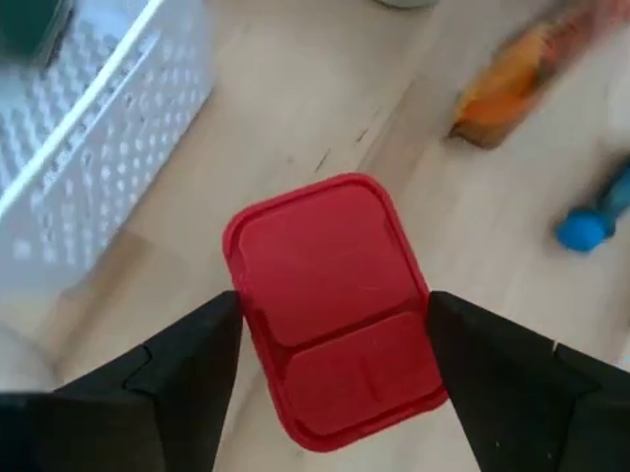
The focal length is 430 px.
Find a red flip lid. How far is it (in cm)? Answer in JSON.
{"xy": [335, 308], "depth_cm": 10.8}
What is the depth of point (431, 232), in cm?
19.6
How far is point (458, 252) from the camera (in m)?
0.20
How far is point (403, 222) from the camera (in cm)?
19.6
